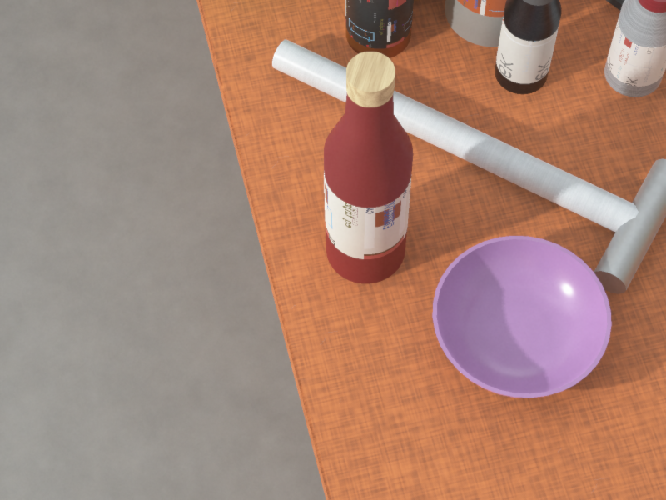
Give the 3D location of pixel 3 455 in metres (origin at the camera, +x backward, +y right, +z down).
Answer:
(-1.764, -0.411, 0.256)

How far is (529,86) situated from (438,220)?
138 millimetres

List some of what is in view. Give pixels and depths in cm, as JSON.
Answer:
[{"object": "bowl", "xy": [521, 317], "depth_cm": 103.6}, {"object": "hammer", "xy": [514, 168], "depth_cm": 107.3}]

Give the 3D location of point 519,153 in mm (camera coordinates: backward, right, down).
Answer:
(-1077, 142, -73)

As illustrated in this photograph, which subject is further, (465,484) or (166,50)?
(166,50)

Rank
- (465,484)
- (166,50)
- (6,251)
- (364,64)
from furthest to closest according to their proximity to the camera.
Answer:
(166,50)
(6,251)
(465,484)
(364,64)

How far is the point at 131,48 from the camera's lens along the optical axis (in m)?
2.050

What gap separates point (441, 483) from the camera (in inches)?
38.66

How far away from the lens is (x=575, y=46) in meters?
1.153

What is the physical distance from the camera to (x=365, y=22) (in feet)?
3.640

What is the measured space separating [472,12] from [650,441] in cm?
36.5

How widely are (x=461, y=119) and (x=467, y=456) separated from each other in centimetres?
28.0

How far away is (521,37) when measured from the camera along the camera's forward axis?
3.505ft

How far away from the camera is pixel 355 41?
44.84 inches

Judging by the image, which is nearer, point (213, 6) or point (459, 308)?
point (459, 308)

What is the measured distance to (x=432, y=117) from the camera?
109.2 cm

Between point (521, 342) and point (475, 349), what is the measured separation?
0.111ft

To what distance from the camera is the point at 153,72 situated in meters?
2.031
